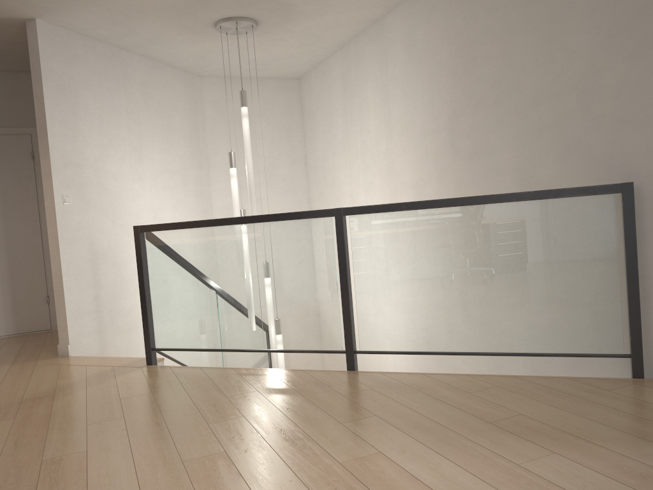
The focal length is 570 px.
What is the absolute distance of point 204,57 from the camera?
19.2ft

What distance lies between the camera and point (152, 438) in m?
2.60

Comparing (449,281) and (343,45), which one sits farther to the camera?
(343,45)

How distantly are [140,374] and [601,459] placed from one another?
285 cm

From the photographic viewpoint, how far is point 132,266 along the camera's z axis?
532 cm

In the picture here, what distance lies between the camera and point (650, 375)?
2942 mm

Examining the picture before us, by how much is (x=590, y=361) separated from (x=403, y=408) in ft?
4.24

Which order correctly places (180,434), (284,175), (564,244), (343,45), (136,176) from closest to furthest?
(180,434)
(564,244)
(136,176)
(343,45)
(284,175)

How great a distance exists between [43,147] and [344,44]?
3.04 metres

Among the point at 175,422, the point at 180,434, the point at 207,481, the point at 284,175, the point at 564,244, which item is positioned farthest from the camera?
the point at 284,175

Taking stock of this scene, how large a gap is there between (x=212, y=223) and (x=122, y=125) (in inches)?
84.6

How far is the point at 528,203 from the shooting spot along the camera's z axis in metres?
3.05

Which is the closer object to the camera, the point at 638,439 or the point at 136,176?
the point at 638,439

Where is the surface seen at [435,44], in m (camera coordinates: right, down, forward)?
(0.84, -1.55, 4.38)

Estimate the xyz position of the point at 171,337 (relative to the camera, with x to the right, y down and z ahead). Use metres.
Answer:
(-1.09, 0.65, 3.99)

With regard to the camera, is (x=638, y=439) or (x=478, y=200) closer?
(x=638, y=439)

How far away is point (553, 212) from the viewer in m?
3.00

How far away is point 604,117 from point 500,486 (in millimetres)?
2098

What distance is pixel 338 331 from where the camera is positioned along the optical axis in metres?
3.51

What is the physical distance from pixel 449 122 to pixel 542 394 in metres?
2.28

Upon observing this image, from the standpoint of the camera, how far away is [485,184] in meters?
4.00

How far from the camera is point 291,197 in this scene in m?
7.00

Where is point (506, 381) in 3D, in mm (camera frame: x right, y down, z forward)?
(960, 728, 3025)
